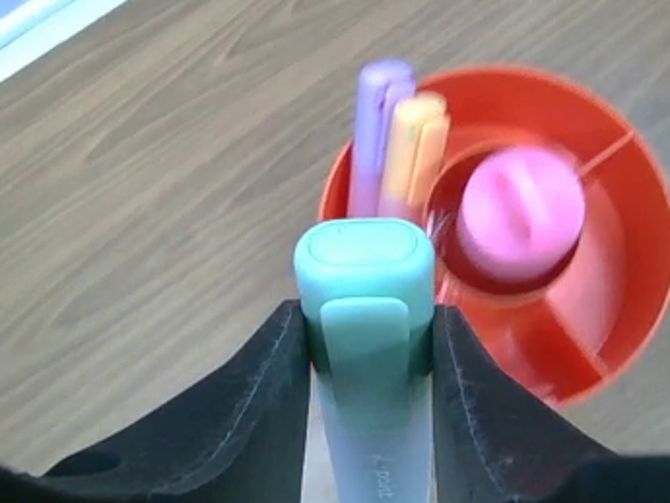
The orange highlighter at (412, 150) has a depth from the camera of 0.29 m.
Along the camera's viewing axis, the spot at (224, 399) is 0.10 m out.
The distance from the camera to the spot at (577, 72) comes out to 0.42 m.
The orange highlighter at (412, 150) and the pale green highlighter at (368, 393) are 0.16 m apart.
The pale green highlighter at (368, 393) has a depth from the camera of 0.14 m.
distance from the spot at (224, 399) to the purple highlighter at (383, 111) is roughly 0.21 m
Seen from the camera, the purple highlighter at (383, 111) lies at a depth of 0.29 m.
